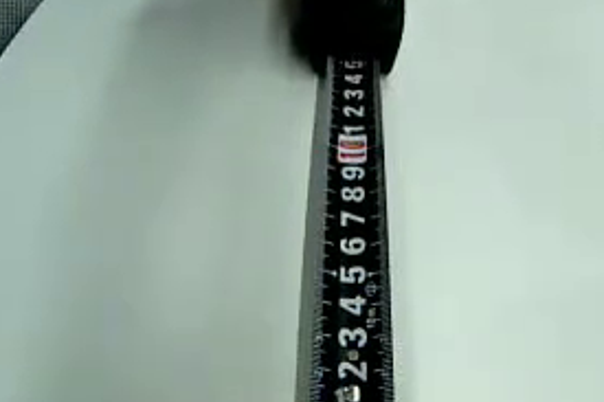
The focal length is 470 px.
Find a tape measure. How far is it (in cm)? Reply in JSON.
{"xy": [352, 335], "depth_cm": 12.9}
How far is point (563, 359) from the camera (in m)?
0.14
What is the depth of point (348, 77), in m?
0.19
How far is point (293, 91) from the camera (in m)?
0.20
